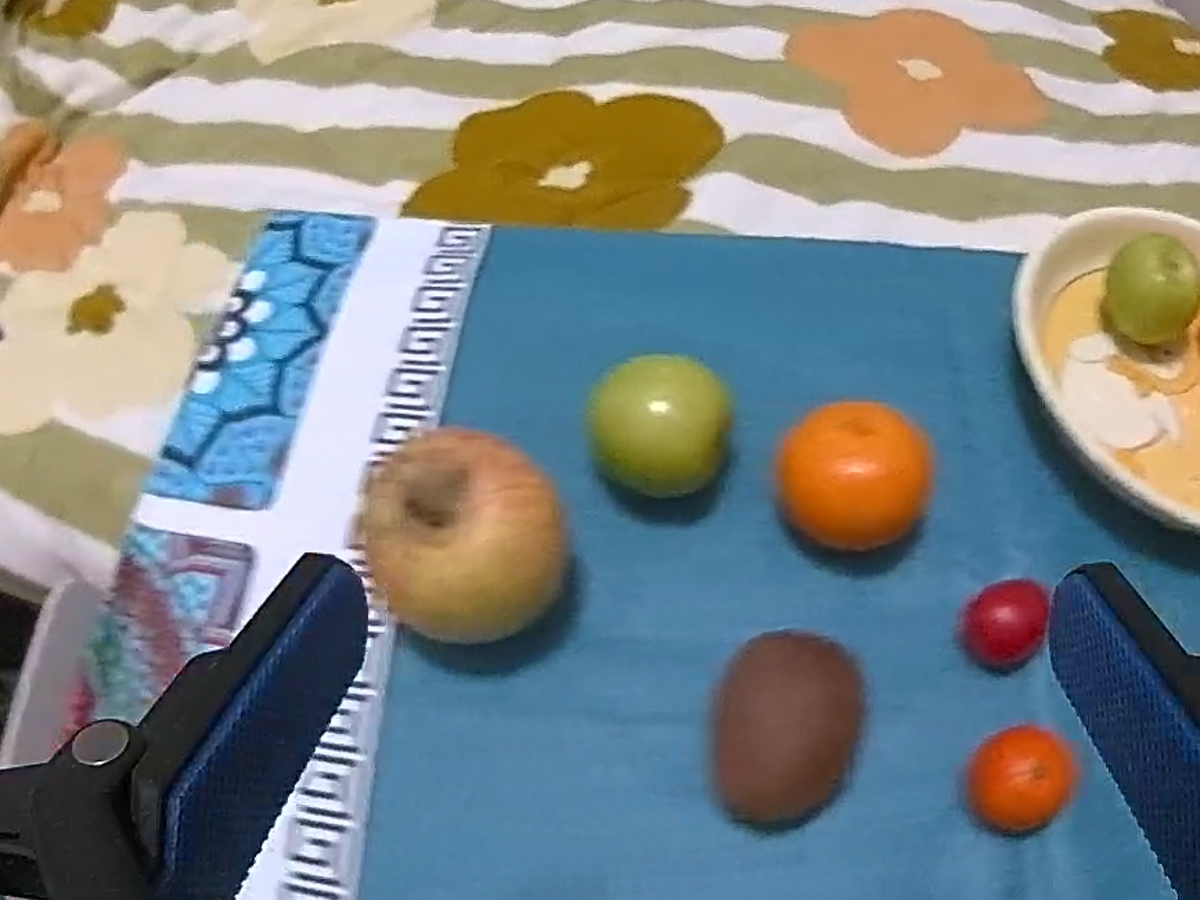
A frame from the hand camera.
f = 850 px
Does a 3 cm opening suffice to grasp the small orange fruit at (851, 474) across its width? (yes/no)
no
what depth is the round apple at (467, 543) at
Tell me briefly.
About 24.8 cm.
